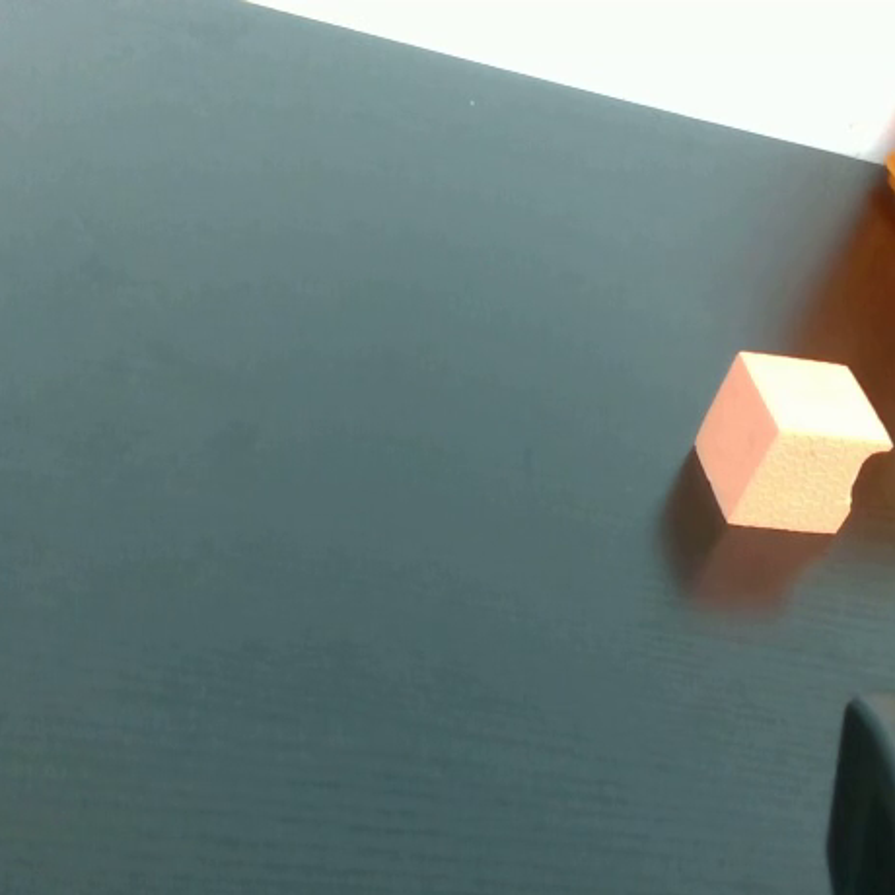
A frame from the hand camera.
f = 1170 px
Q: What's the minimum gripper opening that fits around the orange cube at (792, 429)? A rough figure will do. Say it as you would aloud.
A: five centimetres
